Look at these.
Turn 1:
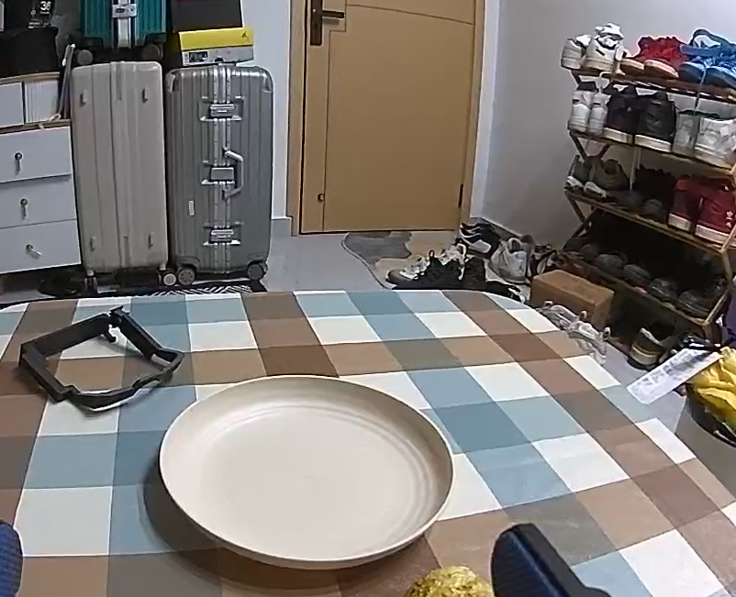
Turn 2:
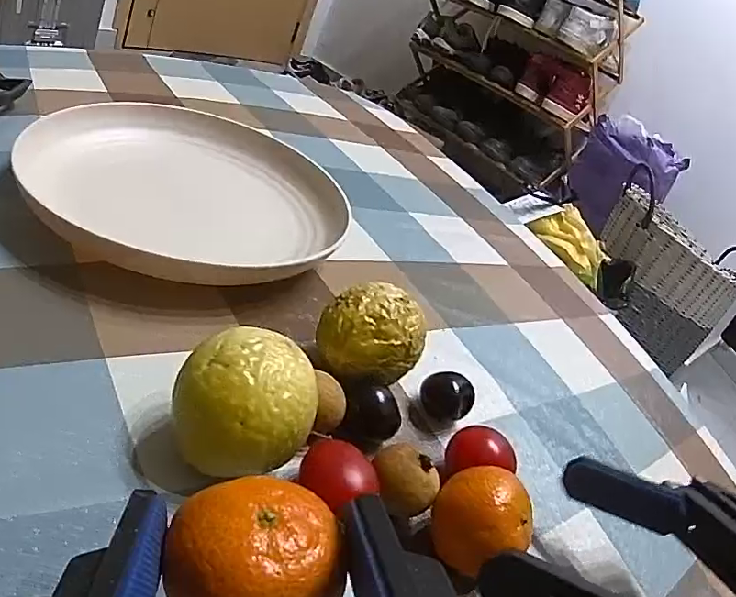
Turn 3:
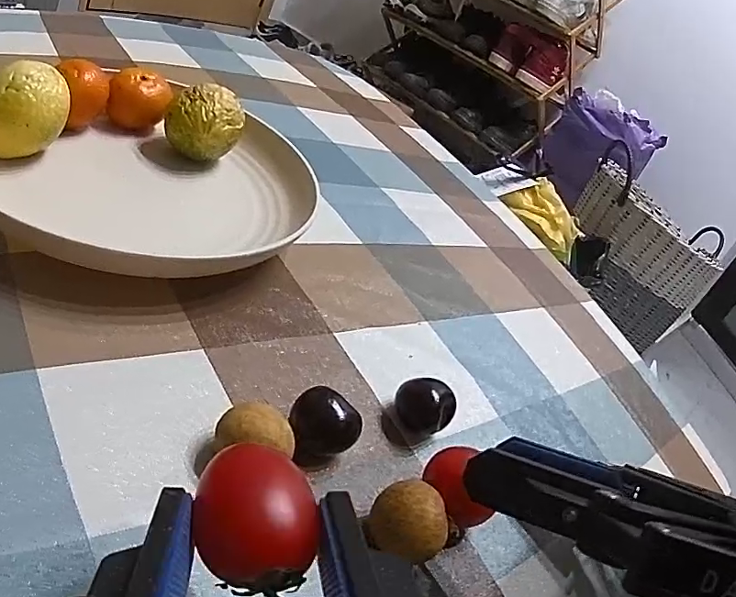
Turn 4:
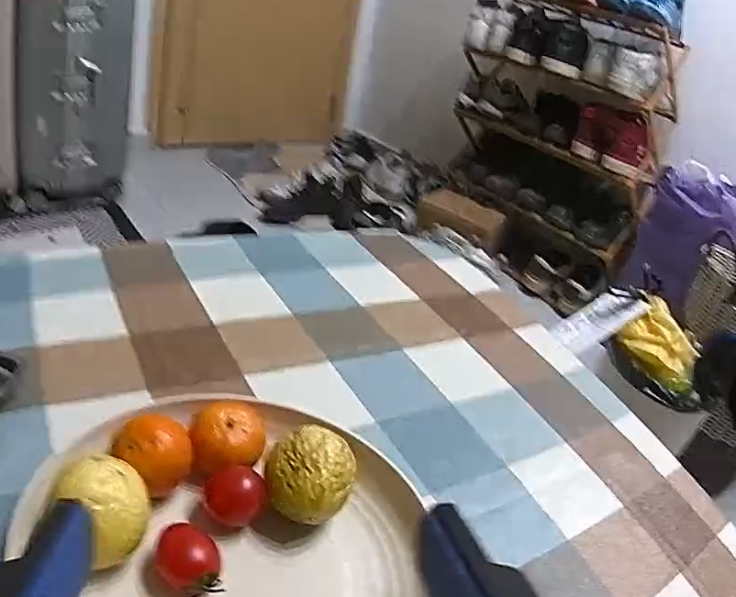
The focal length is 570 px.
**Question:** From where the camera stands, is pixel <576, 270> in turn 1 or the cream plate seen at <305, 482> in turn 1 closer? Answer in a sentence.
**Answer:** The cream plate seen at <305, 482> in turn 1 is closest.

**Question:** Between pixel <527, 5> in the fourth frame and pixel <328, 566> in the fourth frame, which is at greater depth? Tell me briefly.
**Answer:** Probably pixel <527, 5> in the fourth frame.

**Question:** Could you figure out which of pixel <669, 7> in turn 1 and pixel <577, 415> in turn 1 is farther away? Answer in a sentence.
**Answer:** Pixel <669, 7> in turn 1 is farther.

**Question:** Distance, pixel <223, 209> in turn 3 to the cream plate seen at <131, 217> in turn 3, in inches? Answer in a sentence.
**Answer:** They're about 2.1 inches apart.

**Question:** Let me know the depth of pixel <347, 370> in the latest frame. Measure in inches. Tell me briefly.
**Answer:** About 15.5 inches.

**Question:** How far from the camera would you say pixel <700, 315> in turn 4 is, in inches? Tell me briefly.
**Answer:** Estimated at 39.1 inches.

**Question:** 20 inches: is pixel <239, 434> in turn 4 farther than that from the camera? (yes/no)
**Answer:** no

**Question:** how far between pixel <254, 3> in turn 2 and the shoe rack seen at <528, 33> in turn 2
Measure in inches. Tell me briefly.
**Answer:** Roughly 52.5 inches in a straight line.

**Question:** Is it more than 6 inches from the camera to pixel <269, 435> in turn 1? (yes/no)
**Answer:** yes

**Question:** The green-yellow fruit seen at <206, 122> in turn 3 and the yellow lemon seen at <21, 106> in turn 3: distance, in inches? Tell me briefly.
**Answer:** Close to 3.9 inches.

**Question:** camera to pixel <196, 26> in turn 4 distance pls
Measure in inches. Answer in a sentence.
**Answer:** The depth is 77.4 inches.

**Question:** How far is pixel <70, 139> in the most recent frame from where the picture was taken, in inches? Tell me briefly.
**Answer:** Depth: 55.9 inches.

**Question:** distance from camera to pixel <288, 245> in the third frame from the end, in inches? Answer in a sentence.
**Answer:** It's 12.6 inches away.

